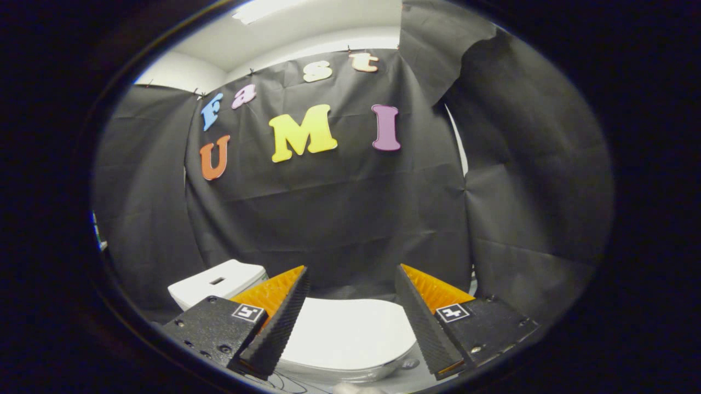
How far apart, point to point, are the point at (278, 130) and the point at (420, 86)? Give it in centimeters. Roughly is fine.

95 centimeters.

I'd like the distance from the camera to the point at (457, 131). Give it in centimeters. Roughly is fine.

79 centimeters.

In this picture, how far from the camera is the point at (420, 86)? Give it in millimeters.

824 millimeters.

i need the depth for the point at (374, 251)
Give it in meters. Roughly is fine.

1.02 meters.

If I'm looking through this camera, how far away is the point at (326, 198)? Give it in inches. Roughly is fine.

39 inches.

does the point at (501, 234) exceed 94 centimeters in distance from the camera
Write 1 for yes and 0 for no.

0

